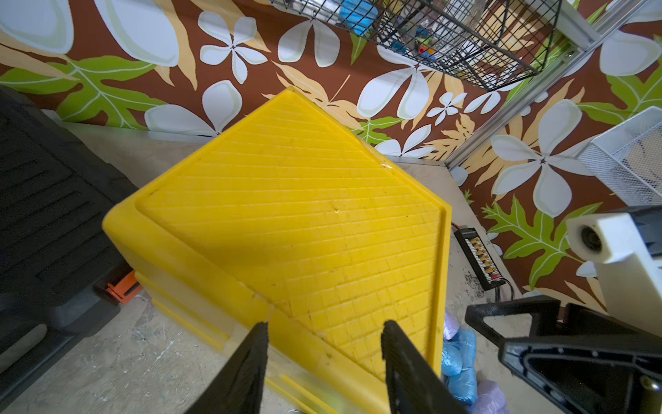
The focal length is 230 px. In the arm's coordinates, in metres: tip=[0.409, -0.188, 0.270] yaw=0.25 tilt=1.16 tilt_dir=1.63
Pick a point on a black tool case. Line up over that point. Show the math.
Black tool case: at (60, 188)
Going straight down, the gripper lands at: (304, 346)
Error right in the picture ≈ -0.222 m
Error up in the picture ≈ 0.137 m
Picture right, in the arm's axes = (cos(yaw), sin(yaw)) = (cos(0.25), sin(0.25)) = (0.969, 0.247)
Picture up, in the arm's axes = (-sin(yaw), cos(yaw)) = (-0.247, 0.969)
Move = error right × picture right + error up × picture up = -0.222 × (0.969, 0.247) + 0.137 × (-0.247, 0.969) = (-0.249, 0.078) m
Goal = tip + move = (0.409, -0.188) + (-0.249, 0.078) = (0.160, -0.110) m
Length of the move = √((-0.249)² + 0.078²) = 0.261 m
Already lined up (within 0.02 m)? 0.261 ≥ 0.02, so no
